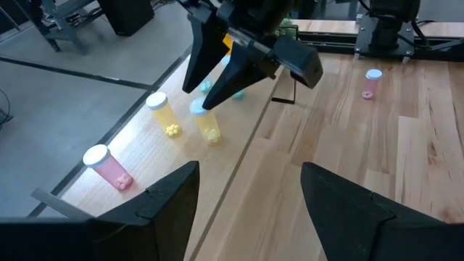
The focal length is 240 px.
Left or right: where is the pink bottle near <98, 159> relative to the jaws? Tell me briefly. Looks like left.
Left or right: where is the yellow bottle near <156, 102> relative to the jaws? Tell me briefly. Looks like left.
If we only count the gripper's forward direction, how far is the pink bottle near <98, 159> from the fingertips, in cm? Tell me briefly. 12.2 centimeters in the pointing direction.
In gripper-forward terms, how far away is the yellow bottle near <156, 102> from the tips, in cm? Tell me briefly. 18.9 centimeters ahead.
